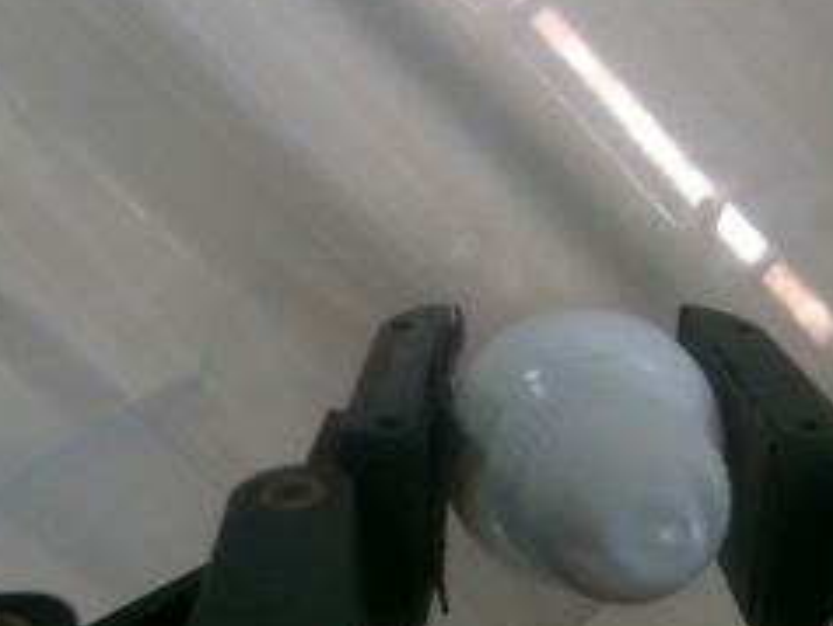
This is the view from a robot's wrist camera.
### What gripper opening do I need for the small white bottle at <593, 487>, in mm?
About 27 millimetres, judging by the image.

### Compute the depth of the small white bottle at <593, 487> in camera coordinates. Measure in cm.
The depth is 6.8 centimetres.

